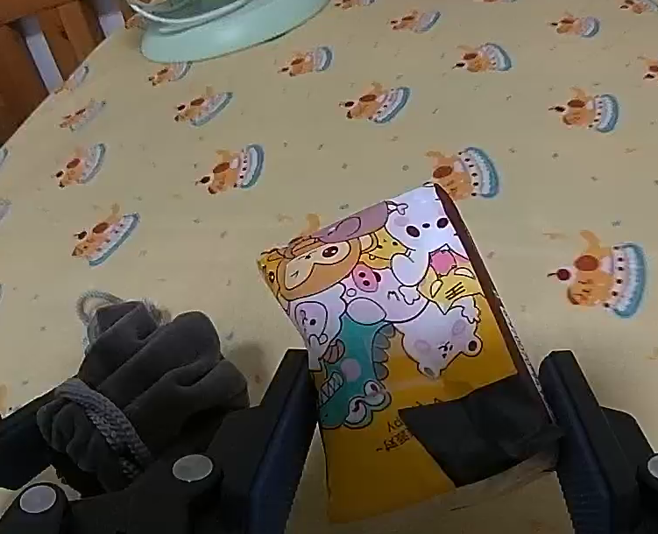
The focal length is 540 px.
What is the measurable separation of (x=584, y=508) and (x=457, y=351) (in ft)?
0.133

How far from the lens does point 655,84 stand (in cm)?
25.8

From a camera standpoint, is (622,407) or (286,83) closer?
(622,407)

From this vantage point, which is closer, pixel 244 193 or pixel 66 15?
pixel 244 193

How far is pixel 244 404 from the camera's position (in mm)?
147

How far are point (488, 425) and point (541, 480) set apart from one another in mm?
66

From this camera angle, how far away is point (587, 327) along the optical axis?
0.171 metres

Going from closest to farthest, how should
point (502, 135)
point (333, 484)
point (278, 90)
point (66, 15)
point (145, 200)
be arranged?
point (333, 484), point (502, 135), point (145, 200), point (278, 90), point (66, 15)

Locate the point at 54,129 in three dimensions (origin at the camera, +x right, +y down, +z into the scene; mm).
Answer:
(-214, -98, 366)

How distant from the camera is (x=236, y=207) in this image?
256mm

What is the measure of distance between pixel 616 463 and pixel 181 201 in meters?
0.238

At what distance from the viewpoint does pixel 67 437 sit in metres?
0.121

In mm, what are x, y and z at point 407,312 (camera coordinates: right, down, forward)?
(16, 10, 112)

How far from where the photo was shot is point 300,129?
29.0 centimetres

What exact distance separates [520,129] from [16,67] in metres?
0.798

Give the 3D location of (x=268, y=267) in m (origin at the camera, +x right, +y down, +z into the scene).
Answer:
(-0.015, 0.000, 0.130)

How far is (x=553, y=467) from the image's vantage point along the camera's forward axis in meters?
0.097

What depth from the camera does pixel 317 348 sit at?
11.1 centimetres

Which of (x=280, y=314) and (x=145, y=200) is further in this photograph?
(x=145, y=200)

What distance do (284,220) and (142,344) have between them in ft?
0.372

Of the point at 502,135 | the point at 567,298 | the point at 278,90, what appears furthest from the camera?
the point at 278,90

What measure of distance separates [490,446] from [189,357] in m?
0.084

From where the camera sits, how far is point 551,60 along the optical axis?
0.294 m
